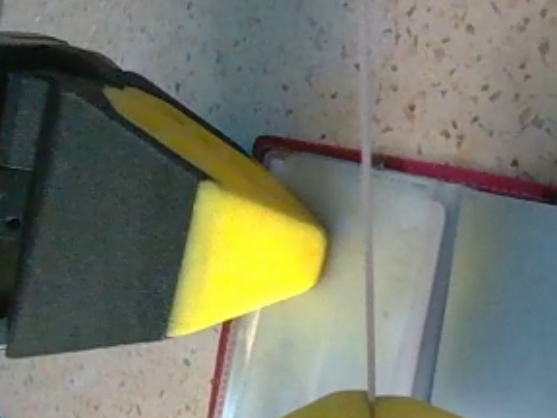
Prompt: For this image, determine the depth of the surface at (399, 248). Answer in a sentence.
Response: From the lens, the surface at (399, 248) is about 16.9 centimeters away.

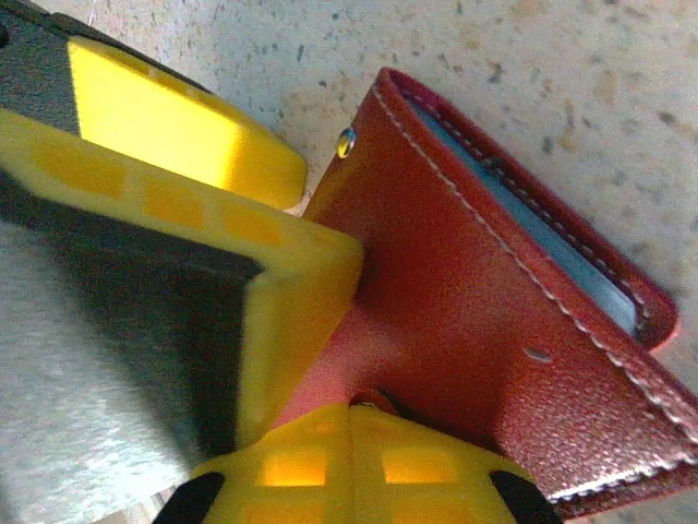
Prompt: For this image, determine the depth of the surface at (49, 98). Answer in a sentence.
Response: From the lens, the surface at (49, 98) is about 9.4 centimeters away.

